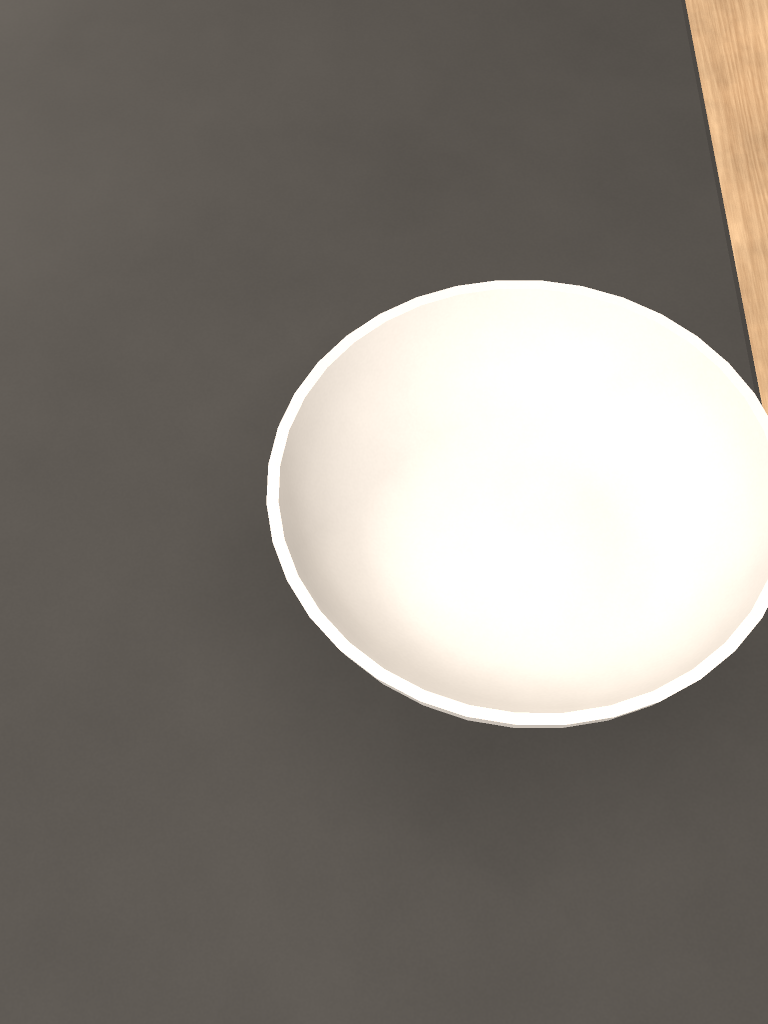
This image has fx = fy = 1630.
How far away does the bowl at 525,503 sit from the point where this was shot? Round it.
17 inches.
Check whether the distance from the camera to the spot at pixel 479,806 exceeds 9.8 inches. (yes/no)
Yes.
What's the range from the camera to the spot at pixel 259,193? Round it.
20 inches.
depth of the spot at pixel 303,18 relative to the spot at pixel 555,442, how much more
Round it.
4 inches.
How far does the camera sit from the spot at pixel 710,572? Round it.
16 inches.
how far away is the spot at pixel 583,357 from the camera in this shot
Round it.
17 inches.
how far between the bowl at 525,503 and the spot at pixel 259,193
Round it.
5 inches.
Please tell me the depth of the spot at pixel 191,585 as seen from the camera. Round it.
17 inches.
